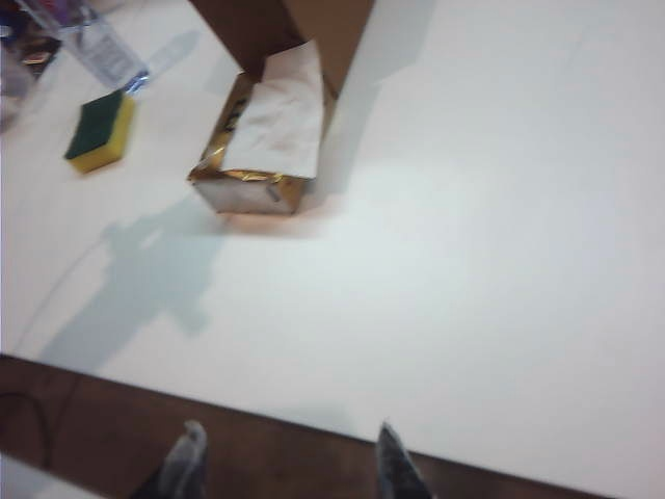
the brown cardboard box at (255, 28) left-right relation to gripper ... left
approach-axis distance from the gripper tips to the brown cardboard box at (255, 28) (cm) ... 41.6
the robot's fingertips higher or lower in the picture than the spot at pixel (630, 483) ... higher
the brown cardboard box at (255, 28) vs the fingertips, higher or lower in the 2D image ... higher
